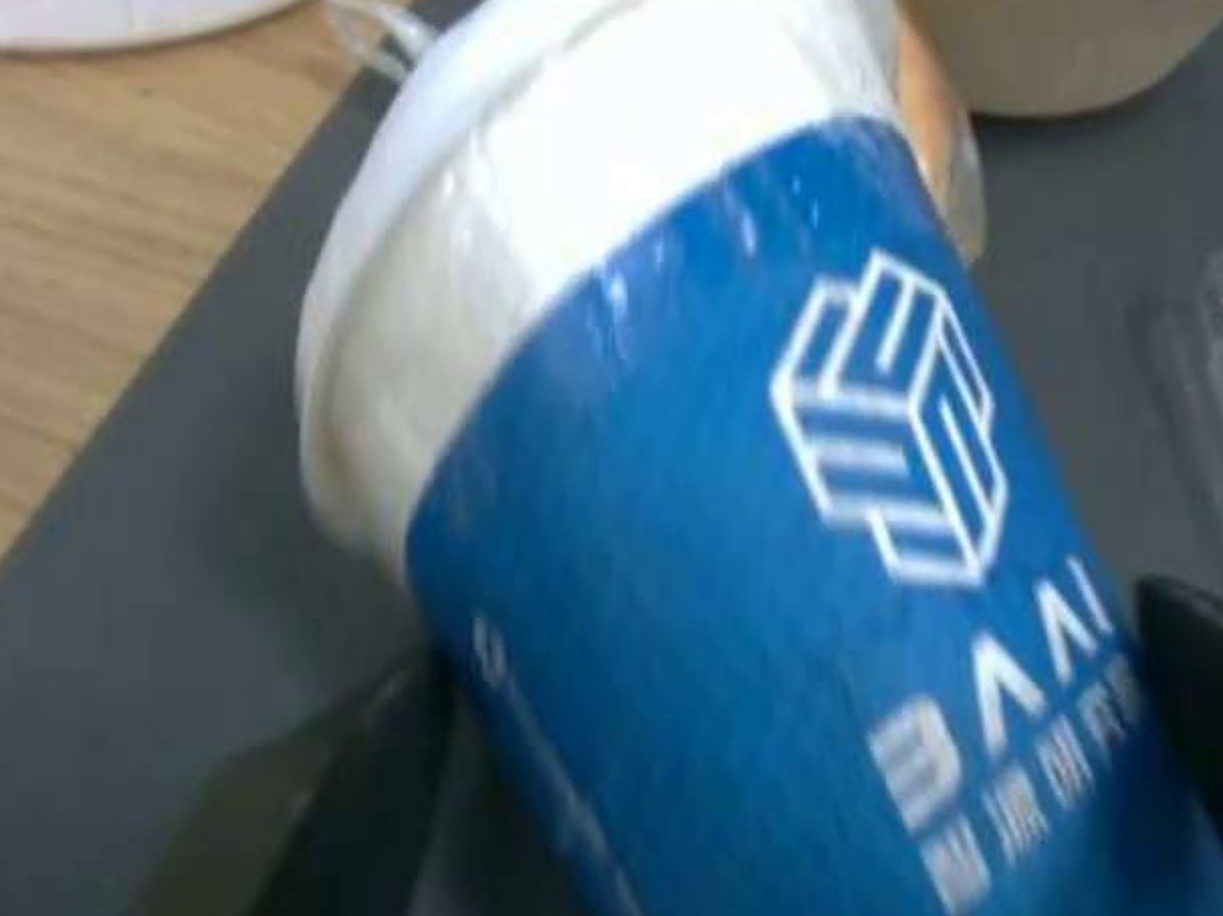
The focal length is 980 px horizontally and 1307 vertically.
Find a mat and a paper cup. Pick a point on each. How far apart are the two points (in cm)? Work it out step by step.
Mat: pixel (41, 733), depth ~ 13.8 cm
Paper cup: pixel (810, 650), depth ~ 10.0 cm
Offset in the image plane ~ 10.6 cm
Depth offset = 13.8 - 10.0 = 3.8 cm
Distance = sqrt(offset in the image plane**2 + depth offset**2) = sqrt(10.6**2 + 3.8**2) = 11.3 cm
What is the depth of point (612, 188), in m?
0.105
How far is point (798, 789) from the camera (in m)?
0.100
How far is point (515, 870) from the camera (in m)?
0.143
